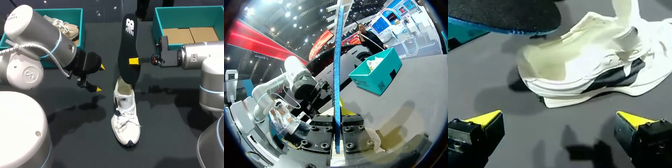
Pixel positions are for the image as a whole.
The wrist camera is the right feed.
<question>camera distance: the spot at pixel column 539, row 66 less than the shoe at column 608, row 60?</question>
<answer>no</answer>
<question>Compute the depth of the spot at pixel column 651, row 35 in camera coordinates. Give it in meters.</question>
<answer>0.182 m</answer>
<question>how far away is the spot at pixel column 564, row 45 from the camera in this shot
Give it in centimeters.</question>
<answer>21.8 cm</answer>
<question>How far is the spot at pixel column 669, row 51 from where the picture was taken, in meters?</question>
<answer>0.194 m</answer>
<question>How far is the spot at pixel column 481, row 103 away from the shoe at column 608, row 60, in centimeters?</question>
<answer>29.3 cm</answer>
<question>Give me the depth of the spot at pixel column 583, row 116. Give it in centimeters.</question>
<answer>26.0 cm</answer>
